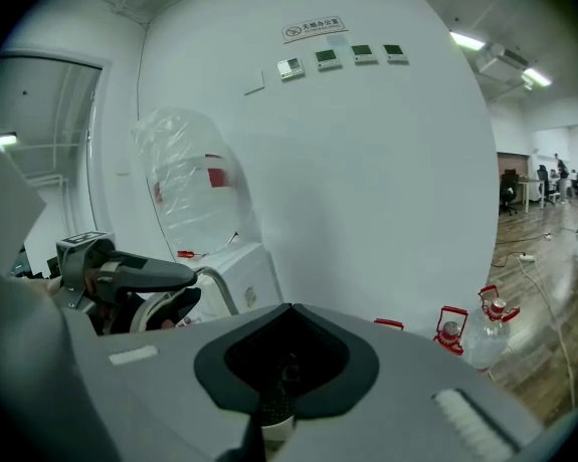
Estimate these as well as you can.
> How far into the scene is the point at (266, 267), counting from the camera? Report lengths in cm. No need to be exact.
53 centimeters
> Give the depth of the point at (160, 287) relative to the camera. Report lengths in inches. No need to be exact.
4 inches
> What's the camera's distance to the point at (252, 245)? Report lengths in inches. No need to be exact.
20 inches
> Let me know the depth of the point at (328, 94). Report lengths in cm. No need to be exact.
37 centimeters
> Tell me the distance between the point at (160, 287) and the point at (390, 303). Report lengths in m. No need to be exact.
0.69 meters
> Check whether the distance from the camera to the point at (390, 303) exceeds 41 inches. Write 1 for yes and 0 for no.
0
